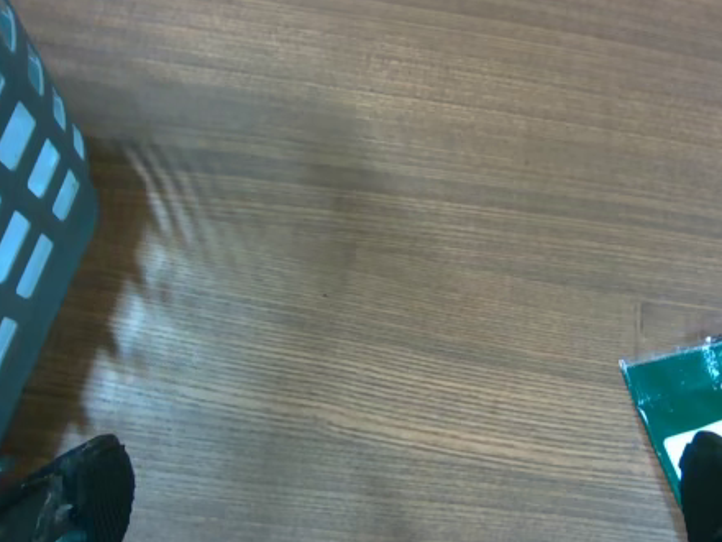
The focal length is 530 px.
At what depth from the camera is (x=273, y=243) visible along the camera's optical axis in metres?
0.294

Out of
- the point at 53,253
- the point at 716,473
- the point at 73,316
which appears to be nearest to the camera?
the point at 716,473

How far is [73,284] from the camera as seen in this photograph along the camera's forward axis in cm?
28.4

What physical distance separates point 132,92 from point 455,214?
0.662 feet

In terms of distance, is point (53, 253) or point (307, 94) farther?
point (307, 94)

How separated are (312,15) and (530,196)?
18.3 cm

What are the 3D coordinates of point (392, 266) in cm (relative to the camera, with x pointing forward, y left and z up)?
(29.1, -1.8, 0.2)

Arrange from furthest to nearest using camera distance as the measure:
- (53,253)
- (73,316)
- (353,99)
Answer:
(353,99) → (73,316) → (53,253)

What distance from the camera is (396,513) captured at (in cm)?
25.0

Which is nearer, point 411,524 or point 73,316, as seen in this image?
point 411,524

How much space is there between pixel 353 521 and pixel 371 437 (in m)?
0.039

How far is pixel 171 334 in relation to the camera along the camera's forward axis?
0.908 ft

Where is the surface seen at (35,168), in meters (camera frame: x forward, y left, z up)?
(0.215, 0.124, 0.039)

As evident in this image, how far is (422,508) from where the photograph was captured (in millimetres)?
251

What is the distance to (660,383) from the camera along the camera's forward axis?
269 mm

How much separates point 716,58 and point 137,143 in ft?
1.253

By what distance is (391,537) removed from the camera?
9.69 inches

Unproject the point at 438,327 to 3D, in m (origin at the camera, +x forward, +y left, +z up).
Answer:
(0.280, -0.042, -0.030)

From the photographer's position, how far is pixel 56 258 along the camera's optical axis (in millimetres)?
253

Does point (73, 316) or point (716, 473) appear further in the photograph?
point (73, 316)

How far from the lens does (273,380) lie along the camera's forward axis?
27.0 centimetres

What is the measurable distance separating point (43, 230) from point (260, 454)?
0.135 metres
